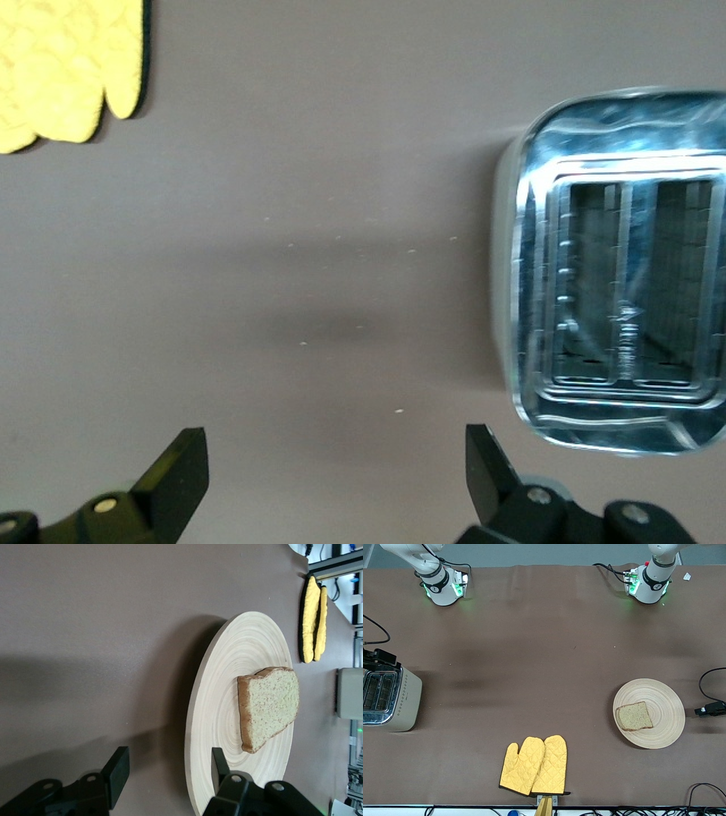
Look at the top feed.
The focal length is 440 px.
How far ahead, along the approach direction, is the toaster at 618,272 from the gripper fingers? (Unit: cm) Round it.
Approx. 13 centimeters.
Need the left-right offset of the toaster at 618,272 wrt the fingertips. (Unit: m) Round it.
Right 0.18 meters.
